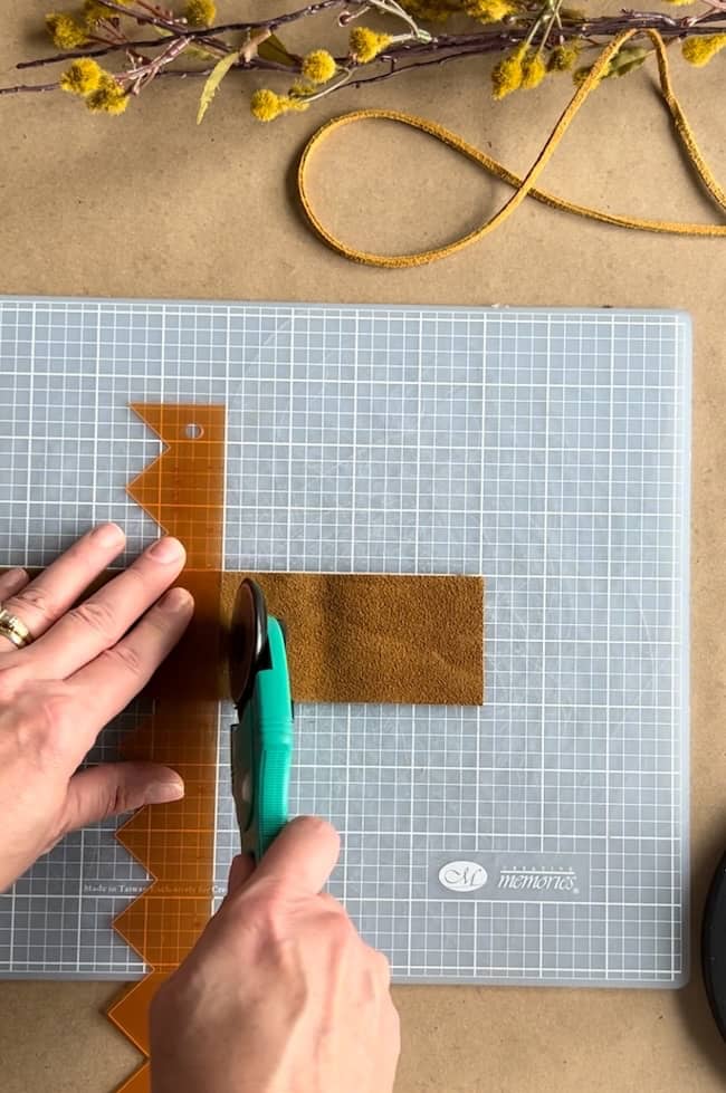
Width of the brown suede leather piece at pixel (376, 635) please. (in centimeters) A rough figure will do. My estimate is 5 centimeters.
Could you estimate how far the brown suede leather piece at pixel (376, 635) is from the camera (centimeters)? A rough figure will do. About 54 centimeters from the camera.
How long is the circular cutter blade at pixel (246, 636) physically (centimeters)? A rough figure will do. Somewhere around 5 centimeters.
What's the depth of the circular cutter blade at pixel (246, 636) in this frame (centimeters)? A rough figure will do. The circular cutter blade at pixel (246, 636) sits about 51 centimeters away.
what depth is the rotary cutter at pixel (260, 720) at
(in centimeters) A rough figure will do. About 48 centimeters.
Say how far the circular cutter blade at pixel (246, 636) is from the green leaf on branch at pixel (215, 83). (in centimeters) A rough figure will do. Best guess: 20 centimeters.
